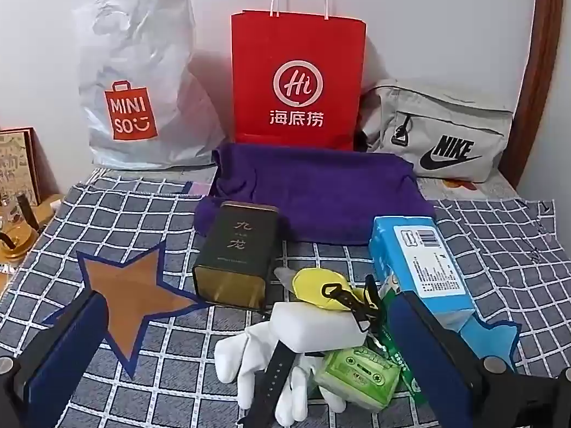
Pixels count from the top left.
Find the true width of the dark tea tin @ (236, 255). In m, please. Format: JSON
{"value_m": 0.080}
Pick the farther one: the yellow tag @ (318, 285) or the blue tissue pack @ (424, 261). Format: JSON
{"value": "blue tissue pack"}
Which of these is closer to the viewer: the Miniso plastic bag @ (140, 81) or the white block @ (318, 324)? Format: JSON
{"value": "white block"}
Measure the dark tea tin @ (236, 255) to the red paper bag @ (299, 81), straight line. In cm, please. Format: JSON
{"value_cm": 34.3}
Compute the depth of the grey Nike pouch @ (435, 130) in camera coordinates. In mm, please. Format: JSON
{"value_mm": 559}
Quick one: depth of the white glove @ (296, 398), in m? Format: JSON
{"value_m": 0.255}
